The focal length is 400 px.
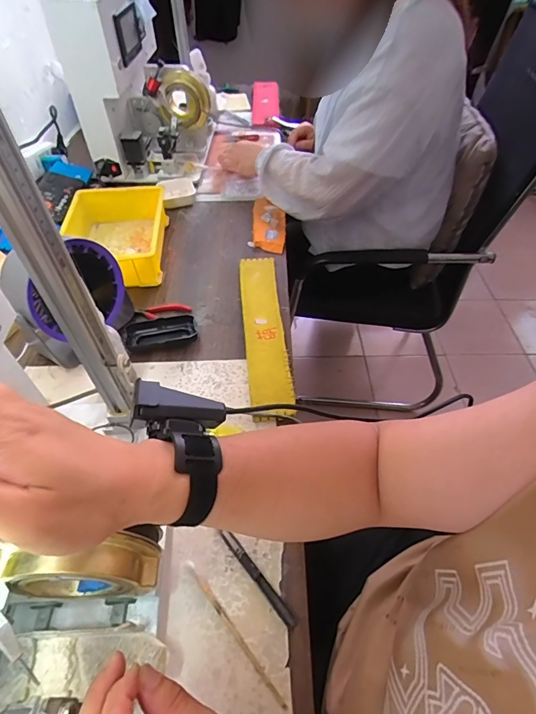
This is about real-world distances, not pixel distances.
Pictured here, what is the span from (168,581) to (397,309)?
2.790ft

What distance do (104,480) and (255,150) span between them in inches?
34.37

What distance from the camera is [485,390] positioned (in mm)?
1414

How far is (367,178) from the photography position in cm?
74.5

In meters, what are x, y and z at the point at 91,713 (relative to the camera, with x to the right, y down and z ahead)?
(-0.109, 0.219, 0.245)

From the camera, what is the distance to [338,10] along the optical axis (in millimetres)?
677

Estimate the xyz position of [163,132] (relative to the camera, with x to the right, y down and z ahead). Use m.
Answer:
(-0.217, -0.466, 0.825)

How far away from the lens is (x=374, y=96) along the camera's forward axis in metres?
0.64

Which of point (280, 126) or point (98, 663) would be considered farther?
point (280, 126)

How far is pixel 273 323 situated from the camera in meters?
0.66

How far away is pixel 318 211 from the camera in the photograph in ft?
2.70

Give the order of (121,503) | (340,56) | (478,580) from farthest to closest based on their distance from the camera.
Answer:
1. (340,56)
2. (478,580)
3. (121,503)

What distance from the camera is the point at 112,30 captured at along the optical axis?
72.4 centimetres

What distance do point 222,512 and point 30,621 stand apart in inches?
10.33

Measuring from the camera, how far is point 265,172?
84.0 cm

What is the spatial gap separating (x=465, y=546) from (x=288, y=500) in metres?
0.16

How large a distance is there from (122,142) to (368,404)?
1.04 m

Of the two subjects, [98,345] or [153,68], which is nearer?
[98,345]

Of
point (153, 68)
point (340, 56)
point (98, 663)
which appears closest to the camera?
point (98, 663)

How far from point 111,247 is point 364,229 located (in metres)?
0.54

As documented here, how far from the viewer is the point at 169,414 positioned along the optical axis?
316mm

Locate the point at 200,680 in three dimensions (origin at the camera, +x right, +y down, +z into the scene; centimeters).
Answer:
(-6.4, 31.0, 38.1)

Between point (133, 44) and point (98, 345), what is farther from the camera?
point (133, 44)
